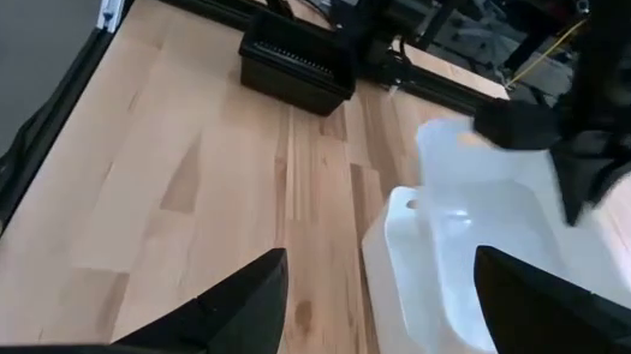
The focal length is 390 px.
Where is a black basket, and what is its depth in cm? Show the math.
Location: (291, 81)
Edge pixels: (241, 41), (354, 86)
Span in the image = sqrt((354 - 241)**2 + (86 - 41)**2) = 122 px
Actual span ~ 15.8 cm
Depth = focal length * actual span / span in the image = 390 * 15.8 / 122 = 50.5 cm
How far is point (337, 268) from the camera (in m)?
0.42
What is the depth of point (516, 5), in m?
2.77
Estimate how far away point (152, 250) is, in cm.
34.2
